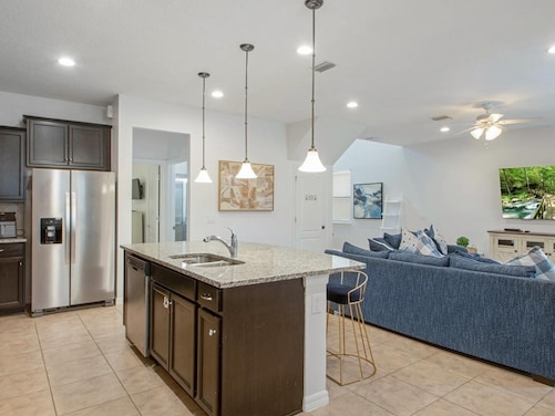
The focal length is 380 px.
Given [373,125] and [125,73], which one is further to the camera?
[373,125]

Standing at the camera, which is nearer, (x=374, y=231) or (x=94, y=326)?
(x=94, y=326)

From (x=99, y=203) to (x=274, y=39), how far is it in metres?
3.02

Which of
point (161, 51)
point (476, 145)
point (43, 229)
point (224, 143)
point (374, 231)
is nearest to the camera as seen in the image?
point (161, 51)

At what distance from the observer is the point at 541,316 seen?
2.77m

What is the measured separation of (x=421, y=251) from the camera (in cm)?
419

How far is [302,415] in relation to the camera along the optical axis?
238cm

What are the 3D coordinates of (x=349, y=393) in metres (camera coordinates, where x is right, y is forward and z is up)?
(0.51, 2.67, -1.31)

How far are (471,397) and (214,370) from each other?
1812mm

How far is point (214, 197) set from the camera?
572cm

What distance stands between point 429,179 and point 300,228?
329 cm

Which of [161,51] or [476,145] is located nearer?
[161,51]

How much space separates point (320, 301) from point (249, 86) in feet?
9.71

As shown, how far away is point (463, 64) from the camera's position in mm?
3733

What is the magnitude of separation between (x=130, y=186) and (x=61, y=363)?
2.41m

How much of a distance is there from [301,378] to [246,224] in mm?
3815

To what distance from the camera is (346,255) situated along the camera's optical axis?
13.9 ft

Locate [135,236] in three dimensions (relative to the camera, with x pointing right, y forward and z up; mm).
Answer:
(-2870, 7697, -571)

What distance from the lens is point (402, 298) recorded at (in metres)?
3.69

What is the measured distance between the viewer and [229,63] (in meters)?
3.78

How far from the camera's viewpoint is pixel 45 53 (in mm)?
3584

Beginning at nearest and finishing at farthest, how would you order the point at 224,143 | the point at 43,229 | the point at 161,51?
1. the point at 161,51
2. the point at 43,229
3. the point at 224,143

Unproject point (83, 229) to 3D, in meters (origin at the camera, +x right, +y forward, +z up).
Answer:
(-2.38, 4.67, -0.26)
